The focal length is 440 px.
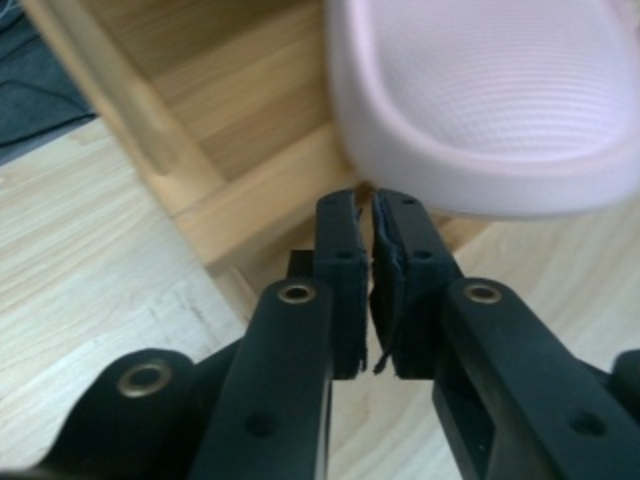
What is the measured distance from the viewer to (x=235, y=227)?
5.20 inches

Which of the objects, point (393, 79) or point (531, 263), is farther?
point (531, 263)

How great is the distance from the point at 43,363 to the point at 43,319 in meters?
0.03

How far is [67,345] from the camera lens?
30.9cm

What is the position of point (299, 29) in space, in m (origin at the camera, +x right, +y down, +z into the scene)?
(-0.008, -0.084, 0.172)

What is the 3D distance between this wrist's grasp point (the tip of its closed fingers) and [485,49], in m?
0.10

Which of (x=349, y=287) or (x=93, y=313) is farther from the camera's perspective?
(x=93, y=313)

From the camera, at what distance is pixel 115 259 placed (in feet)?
1.11

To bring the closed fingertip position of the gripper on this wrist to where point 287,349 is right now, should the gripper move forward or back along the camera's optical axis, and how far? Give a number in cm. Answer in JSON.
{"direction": "back", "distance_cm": 4.2}

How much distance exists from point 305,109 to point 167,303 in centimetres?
21.9

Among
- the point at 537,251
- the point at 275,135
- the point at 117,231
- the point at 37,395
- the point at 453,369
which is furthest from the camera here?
the point at 117,231

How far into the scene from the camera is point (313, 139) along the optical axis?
139mm

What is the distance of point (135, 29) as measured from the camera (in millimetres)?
175

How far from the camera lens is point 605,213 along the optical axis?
1.115 feet

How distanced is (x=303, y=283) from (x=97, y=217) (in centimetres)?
32.7

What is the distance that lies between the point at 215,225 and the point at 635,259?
33.1cm

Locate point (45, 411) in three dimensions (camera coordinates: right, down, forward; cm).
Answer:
(-18.0, 11.2, 28.9)

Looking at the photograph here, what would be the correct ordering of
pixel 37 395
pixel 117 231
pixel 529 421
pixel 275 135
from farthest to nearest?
pixel 117 231 > pixel 37 395 > pixel 275 135 > pixel 529 421

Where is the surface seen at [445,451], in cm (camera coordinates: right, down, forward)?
(7.8, 13.1, 26.6)

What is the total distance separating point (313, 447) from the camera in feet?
0.16

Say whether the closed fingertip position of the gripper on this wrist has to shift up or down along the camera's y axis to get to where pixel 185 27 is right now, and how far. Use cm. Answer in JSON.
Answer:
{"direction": "up", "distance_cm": 8.1}

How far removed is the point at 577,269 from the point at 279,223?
280 mm

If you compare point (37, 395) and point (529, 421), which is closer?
point (529, 421)

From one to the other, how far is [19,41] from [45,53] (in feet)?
0.39

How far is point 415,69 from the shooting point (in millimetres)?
158

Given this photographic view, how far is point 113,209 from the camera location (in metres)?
0.36

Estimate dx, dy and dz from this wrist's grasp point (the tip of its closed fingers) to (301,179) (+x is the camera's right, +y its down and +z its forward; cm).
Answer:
(-1.5, -1.4, 2.6)
